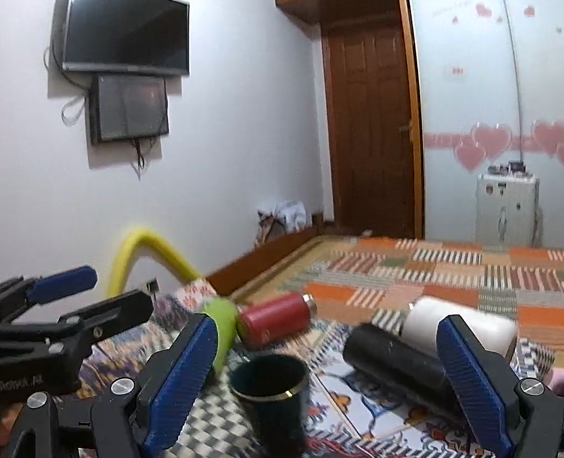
Order point (435, 99) and the television at (126, 26) by distance to the camera: which is closest?
The television at (126, 26)
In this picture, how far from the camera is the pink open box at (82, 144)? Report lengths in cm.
I don't see a pink open box.
